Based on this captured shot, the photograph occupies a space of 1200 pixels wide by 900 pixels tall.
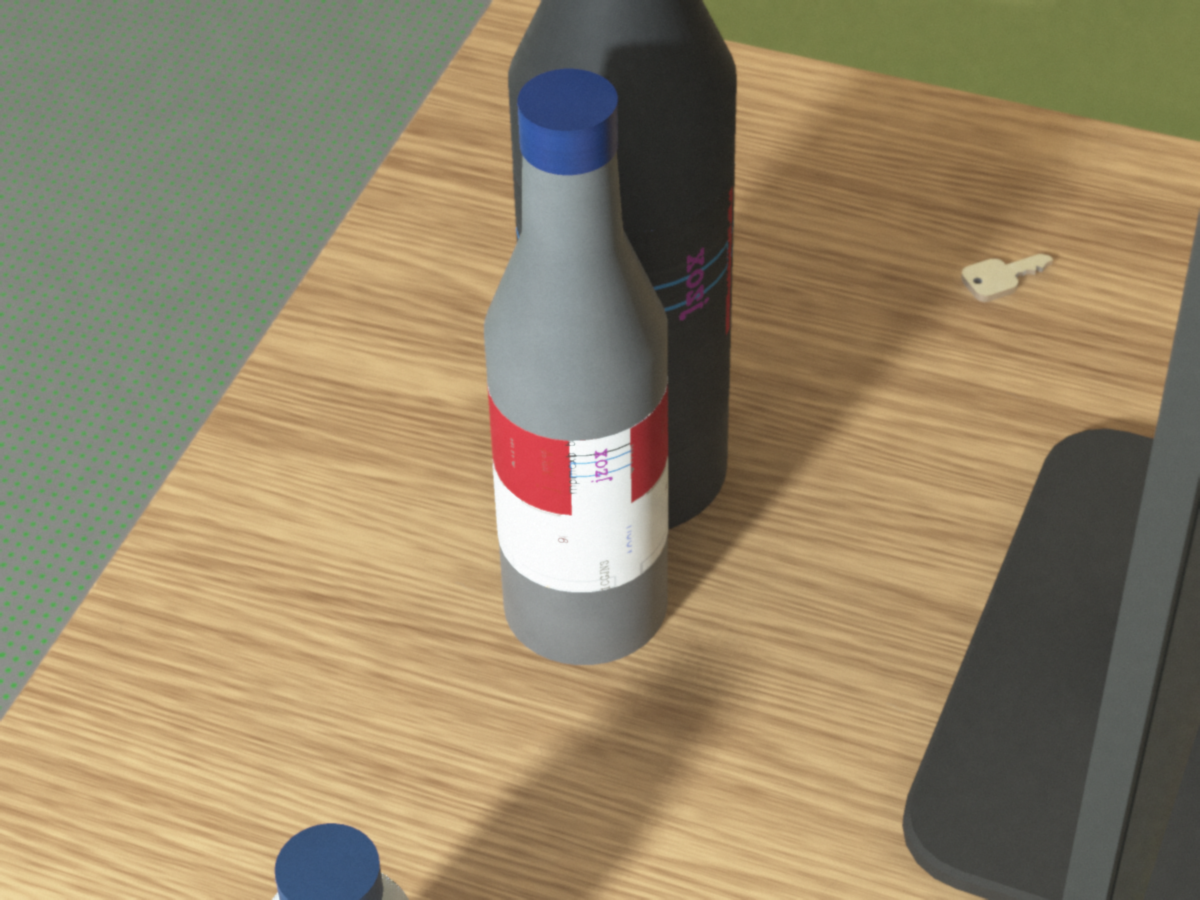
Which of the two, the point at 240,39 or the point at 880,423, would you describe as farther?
the point at 240,39

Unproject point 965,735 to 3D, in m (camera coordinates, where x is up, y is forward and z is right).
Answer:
(-0.098, 0.866, 0.125)

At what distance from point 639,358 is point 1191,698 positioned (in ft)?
0.858

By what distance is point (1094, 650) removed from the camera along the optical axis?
891mm

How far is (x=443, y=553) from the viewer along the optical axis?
3.089ft

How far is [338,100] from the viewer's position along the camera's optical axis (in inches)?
90.39

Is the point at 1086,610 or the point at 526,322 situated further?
the point at 1086,610

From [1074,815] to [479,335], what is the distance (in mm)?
322

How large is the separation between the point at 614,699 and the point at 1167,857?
19.7 cm

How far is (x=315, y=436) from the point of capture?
98.5 centimetres

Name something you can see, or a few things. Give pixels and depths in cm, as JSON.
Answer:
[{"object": "bottle", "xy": [578, 393], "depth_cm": 80.5}]

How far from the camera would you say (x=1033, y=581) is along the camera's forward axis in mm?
913

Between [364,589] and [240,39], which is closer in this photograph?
[364,589]

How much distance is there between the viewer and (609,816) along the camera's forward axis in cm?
85.7

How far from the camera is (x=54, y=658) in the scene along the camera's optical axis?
2.986 ft

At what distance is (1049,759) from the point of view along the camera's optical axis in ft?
2.815

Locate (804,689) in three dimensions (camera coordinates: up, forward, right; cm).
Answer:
(-8.5, 89.4, 7.2)

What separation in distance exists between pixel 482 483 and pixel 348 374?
0.082 m
